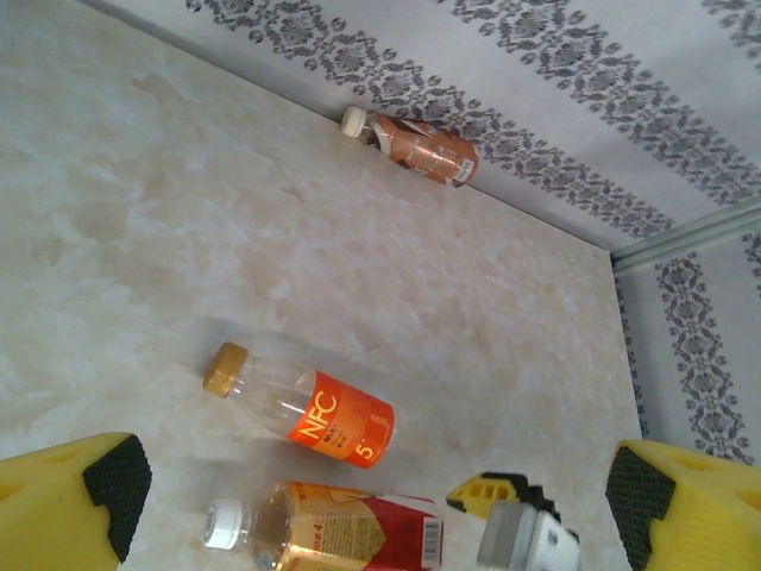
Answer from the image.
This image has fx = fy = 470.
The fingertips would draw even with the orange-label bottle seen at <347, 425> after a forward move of 21.0 centimeters.
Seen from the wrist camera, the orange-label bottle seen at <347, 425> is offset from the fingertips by 2.2 centimeters left.
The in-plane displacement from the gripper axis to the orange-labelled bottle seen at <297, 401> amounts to 5.9 centimeters left and 16.0 centimeters down.
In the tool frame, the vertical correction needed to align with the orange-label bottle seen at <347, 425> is 18.1 centimeters down.
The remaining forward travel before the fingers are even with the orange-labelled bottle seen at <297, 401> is 21.2 centimeters.
